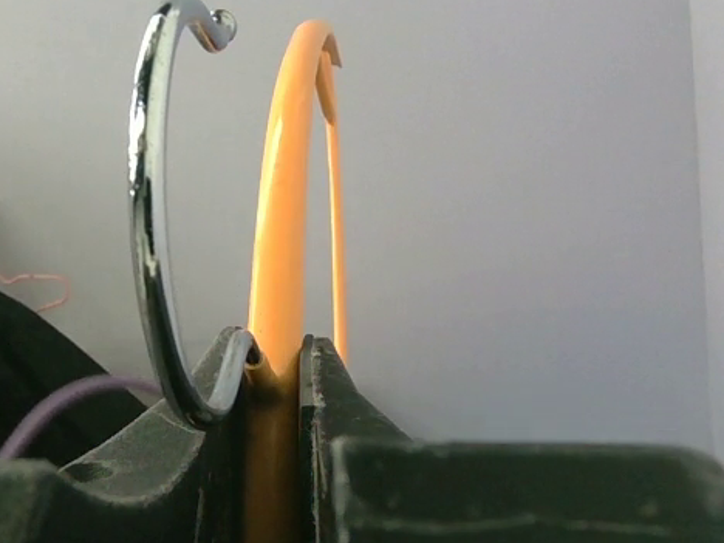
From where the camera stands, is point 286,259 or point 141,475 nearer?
point 141,475

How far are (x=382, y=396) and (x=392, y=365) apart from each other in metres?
0.05

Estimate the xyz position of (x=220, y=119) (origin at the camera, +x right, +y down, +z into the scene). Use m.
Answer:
(-0.177, -0.188, 0.821)

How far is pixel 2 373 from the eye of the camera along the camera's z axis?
28.91 inches

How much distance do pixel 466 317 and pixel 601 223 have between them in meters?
0.20

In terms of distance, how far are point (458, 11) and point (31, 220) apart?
63.3 cm

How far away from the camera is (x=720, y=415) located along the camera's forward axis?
0.82m

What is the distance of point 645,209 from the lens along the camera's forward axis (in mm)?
785

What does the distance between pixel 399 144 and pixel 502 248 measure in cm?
17.6

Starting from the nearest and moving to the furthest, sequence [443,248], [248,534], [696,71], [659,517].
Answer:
[659,517] → [248,534] → [696,71] → [443,248]

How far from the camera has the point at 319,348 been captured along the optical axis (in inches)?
5.12

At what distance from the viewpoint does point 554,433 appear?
2.971ft

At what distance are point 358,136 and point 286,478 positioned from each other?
2.360 ft

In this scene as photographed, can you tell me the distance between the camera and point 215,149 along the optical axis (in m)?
0.83

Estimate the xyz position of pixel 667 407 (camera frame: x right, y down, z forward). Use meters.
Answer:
(0.380, 0.170, 0.869)

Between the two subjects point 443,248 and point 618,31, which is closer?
point 618,31

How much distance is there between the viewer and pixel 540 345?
0.86m

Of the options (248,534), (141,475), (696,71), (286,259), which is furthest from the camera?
(696,71)

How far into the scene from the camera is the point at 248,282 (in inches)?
35.34

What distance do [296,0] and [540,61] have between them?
0.918ft

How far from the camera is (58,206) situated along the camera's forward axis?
0.90 m

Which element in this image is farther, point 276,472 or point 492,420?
point 492,420

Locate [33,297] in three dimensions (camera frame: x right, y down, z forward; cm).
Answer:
(-48.4, 3.9, 95.0)
